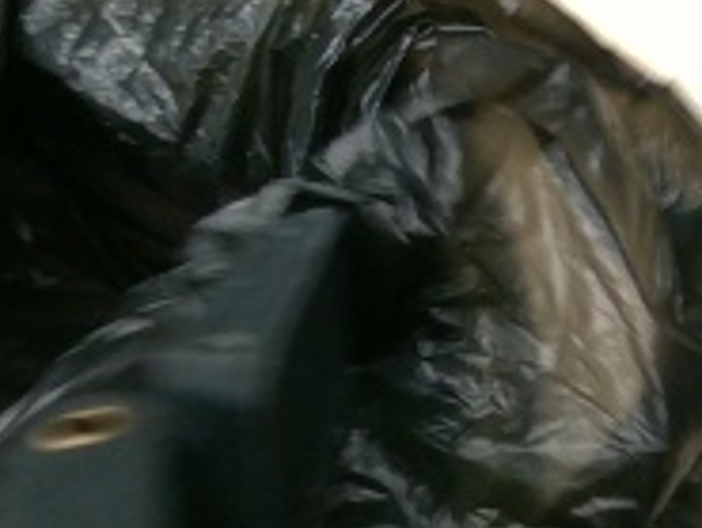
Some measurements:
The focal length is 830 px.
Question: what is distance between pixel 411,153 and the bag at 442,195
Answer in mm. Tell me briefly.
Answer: Pixel 411,153 and the bag at 442,195 sit about 8 millimetres from each other.

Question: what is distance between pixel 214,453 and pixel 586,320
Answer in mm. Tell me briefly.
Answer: Pixel 214,453 and pixel 586,320 sit about 61 millimetres from each other.

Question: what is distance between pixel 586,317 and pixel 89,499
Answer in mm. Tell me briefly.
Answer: Pixel 586,317 and pixel 89,499 sit about 73 millimetres from each other.

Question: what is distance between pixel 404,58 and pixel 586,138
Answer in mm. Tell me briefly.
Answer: Pixel 404,58 and pixel 586,138 sit about 33 millimetres from each other.

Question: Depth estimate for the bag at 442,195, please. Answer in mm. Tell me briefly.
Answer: In camera coordinates, the bag at 442,195 has a depth of 121 millimetres.

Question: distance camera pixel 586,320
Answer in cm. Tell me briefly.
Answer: Pixel 586,320 sits 11.1 centimetres from the camera.

